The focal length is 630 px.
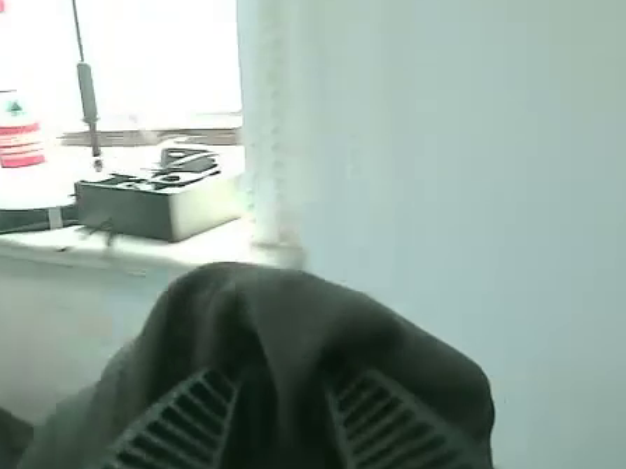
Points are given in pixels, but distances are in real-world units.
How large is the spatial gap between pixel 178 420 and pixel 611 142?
17.10 inches

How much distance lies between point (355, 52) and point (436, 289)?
0.207 meters

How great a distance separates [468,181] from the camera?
1.650 ft

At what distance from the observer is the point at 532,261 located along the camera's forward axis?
0.500 m

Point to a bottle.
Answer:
(13, 135)

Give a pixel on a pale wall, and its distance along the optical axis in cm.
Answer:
(535,191), 48.5 cm

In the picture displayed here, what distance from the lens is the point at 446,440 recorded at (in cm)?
9.7

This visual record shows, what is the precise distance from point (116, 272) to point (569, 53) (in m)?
0.538

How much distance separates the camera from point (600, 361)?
50.0 cm

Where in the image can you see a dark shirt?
(297, 311)

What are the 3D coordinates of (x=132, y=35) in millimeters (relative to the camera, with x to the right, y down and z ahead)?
(-301, -332, 1070)

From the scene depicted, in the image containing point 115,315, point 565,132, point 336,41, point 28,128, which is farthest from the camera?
point 28,128

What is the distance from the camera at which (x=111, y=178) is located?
83.1 centimetres

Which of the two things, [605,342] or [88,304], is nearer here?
[605,342]

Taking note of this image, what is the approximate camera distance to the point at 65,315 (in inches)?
31.54

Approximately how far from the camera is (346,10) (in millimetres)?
504

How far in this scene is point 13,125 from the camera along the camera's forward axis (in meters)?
1.061

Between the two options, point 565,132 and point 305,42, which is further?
point 305,42

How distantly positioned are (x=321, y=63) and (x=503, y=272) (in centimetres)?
22.7

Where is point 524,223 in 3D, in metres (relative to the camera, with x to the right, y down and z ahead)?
(0.166, -0.009, 0.494)

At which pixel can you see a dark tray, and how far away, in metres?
[157, 205], 0.757 metres
